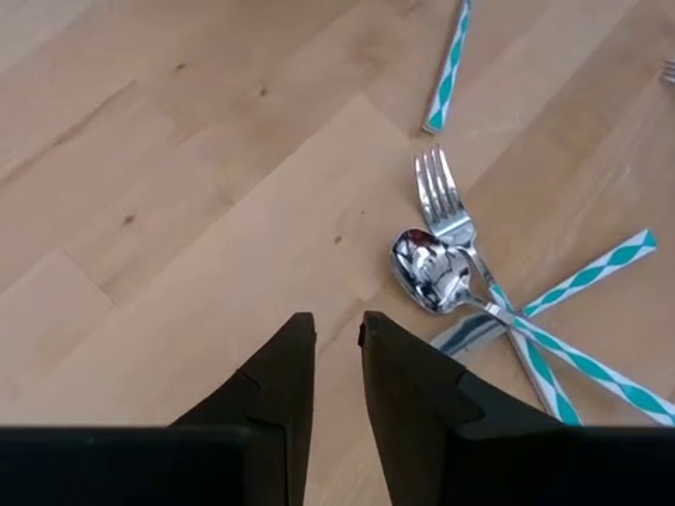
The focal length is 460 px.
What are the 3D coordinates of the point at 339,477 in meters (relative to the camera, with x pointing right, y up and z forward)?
(0.001, -0.119, 0.240)

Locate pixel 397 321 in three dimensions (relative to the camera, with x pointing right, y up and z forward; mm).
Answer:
(34, -40, 268)

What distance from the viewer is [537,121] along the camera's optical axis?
328 millimetres

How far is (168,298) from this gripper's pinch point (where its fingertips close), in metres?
0.155

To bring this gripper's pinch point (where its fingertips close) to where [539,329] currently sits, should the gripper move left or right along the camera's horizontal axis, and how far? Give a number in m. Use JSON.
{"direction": "right", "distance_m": 0.116}

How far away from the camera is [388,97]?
29.9cm

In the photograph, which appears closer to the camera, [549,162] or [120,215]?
[120,215]

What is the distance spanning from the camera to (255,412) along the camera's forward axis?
0.196 ft

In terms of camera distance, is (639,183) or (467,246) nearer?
(467,246)

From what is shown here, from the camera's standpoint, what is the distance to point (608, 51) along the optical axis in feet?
1.185

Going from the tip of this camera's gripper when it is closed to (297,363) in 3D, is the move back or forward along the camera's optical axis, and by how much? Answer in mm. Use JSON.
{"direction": "back", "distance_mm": 33}

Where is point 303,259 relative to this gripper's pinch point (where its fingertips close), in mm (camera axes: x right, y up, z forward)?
(-21, 17, 151)

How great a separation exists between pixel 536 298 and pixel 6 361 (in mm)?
301

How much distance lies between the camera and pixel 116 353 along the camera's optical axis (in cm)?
22.2

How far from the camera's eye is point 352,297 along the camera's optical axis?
0.264m

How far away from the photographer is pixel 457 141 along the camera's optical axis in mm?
306

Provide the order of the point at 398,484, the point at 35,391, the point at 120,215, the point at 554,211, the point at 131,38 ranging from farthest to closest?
the point at 554,211
the point at 131,38
the point at 120,215
the point at 35,391
the point at 398,484

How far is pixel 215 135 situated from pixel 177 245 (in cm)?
6.9

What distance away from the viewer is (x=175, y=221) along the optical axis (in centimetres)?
24.5

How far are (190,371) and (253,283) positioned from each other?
57 millimetres

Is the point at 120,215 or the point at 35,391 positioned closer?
the point at 35,391

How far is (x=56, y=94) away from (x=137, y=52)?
5.2cm

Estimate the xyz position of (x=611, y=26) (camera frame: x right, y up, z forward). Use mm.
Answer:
(210, 175, 368)

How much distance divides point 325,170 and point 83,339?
163 millimetres

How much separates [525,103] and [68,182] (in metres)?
0.298

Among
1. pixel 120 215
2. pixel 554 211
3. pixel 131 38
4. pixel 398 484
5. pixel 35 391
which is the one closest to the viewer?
pixel 398 484

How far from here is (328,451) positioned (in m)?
0.241
